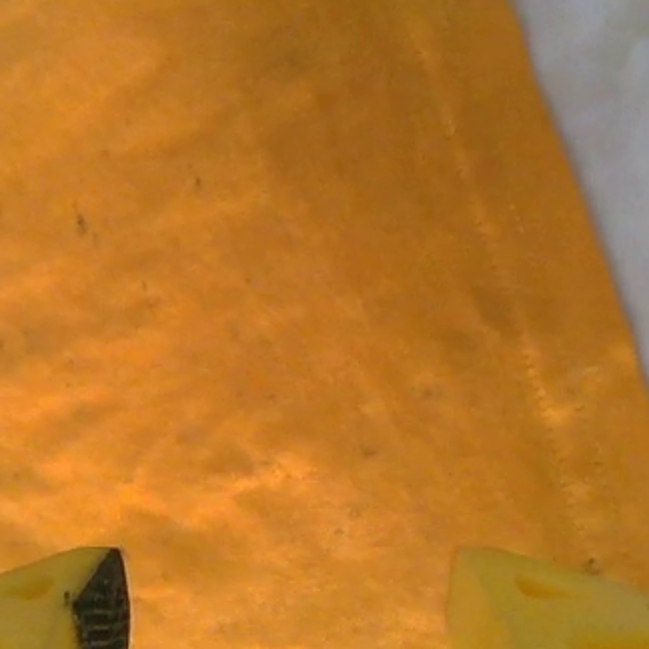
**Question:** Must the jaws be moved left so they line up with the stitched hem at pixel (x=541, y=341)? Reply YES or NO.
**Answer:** NO

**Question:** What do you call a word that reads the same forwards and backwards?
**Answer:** A palindrome

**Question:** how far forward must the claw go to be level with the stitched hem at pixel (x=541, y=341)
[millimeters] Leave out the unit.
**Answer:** 71

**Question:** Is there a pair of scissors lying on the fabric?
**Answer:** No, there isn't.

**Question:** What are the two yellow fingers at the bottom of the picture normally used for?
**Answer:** Gripping and picking things up

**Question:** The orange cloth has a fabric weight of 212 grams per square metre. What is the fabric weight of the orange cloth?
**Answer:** 212 grams per square metre

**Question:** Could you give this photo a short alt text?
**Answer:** Gripper fingertips over wrinkled orange fabric

